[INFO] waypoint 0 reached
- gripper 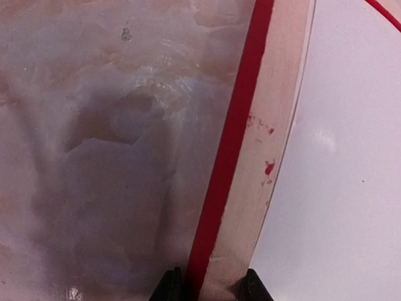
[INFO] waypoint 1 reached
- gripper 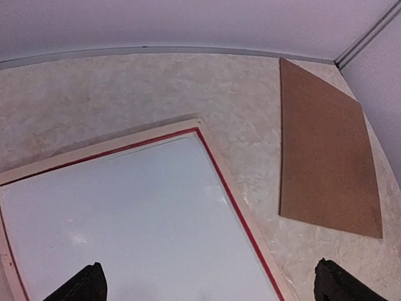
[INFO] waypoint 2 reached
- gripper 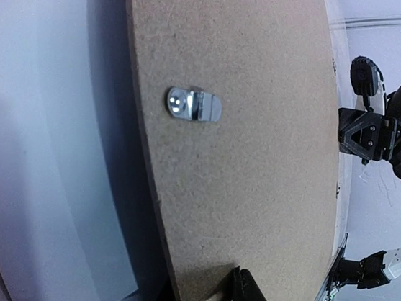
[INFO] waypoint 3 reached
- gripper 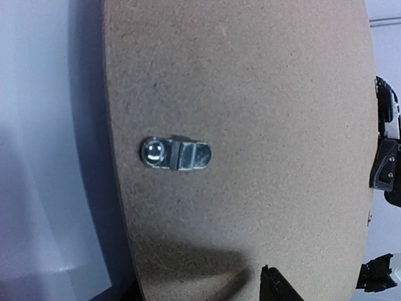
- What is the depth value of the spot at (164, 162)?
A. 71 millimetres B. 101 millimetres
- A
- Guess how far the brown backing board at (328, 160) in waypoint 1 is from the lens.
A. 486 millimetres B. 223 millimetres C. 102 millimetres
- A
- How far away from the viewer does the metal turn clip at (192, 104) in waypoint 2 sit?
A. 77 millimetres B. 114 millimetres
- A
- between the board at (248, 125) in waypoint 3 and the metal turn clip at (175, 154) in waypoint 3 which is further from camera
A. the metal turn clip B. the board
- B
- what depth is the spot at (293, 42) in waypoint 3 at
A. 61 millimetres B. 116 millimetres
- B
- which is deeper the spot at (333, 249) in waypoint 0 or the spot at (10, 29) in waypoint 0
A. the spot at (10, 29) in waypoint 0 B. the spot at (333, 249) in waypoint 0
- B
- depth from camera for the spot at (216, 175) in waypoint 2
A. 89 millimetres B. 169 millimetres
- A
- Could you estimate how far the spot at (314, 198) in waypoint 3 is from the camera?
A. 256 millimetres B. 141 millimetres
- B
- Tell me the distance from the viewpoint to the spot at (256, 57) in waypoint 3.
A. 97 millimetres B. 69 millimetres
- A
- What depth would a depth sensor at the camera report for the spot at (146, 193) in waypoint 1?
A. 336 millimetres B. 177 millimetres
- A
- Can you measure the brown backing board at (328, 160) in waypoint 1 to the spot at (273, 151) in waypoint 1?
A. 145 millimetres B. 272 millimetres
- A
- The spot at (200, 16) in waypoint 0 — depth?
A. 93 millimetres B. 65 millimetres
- A
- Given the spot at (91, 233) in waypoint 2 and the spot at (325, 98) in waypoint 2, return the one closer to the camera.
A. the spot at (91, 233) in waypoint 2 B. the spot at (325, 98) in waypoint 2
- A
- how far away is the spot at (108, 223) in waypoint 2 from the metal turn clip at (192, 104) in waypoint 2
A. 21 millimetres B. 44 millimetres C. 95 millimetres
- B
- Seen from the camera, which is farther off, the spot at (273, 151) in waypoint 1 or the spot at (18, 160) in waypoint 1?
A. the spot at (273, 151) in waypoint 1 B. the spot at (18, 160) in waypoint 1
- A
